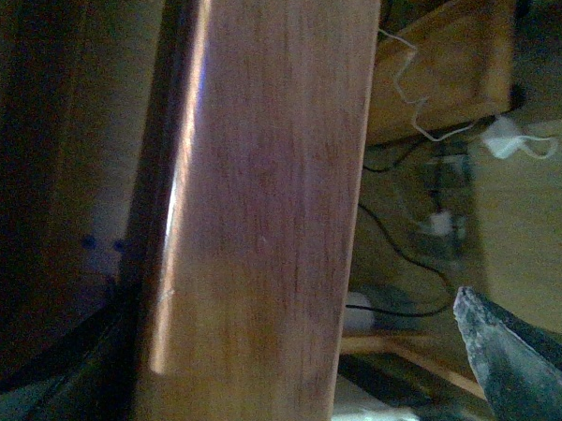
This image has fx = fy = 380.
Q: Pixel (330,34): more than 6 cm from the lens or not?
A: yep
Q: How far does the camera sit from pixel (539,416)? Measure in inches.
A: 2.9 in
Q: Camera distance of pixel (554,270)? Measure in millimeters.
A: 594 mm
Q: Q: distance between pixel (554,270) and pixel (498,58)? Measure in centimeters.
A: 36.5 cm
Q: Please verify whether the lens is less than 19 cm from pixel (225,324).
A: yep
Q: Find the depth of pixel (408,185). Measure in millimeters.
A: 877 mm
